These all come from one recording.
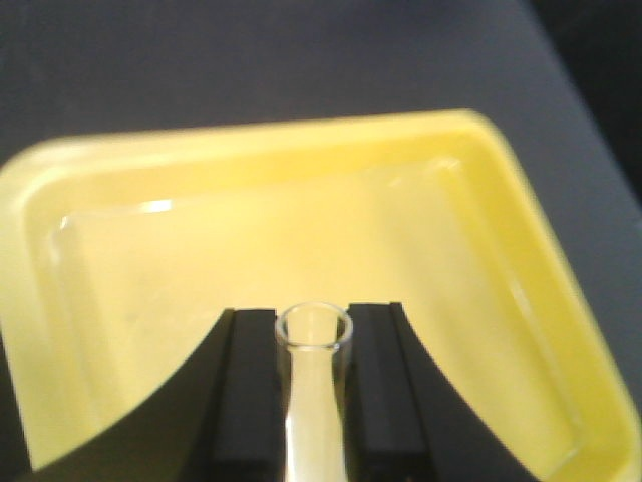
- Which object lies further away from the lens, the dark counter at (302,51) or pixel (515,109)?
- pixel (515,109)
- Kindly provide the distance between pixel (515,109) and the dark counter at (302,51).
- 238 millimeters
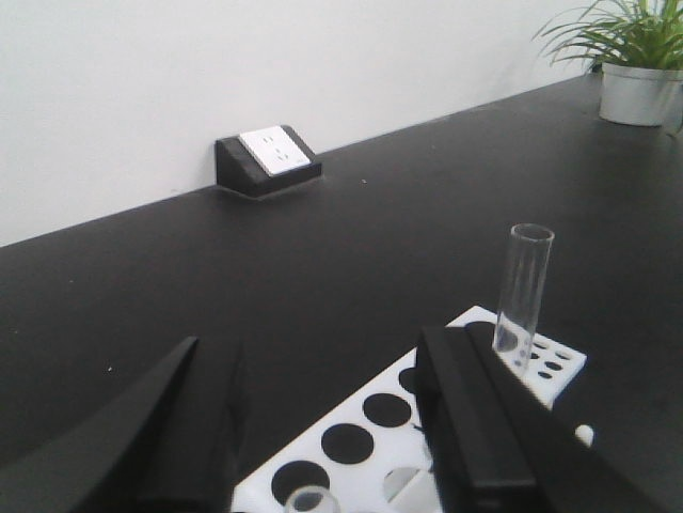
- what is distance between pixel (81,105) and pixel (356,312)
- 401 millimeters
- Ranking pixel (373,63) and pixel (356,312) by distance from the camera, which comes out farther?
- pixel (373,63)
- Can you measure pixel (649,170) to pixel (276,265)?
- 723 millimeters
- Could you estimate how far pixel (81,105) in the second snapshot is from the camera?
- 612 millimeters
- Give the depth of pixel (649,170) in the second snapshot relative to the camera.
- 927 millimeters
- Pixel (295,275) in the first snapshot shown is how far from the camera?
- 287 millimeters
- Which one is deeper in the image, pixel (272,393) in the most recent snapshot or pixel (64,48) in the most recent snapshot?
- pixel (64,48) in the most recent snapshot
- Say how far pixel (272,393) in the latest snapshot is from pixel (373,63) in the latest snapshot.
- 760 millimeters
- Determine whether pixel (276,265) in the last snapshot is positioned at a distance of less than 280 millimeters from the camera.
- no
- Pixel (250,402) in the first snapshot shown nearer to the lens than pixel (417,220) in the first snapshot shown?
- yes
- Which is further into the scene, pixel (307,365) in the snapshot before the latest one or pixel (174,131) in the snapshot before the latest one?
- pixel (174,131) in the snapshot before the latest one
